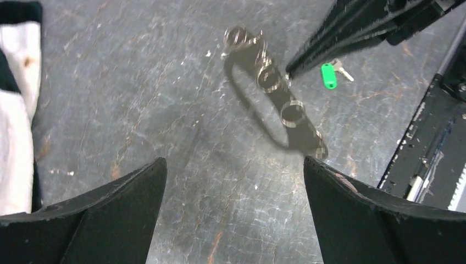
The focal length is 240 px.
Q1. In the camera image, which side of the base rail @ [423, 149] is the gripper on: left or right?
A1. left

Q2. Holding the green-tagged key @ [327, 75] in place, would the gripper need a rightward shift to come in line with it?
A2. yes

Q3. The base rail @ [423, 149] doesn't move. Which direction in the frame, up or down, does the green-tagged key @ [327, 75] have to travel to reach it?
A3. down

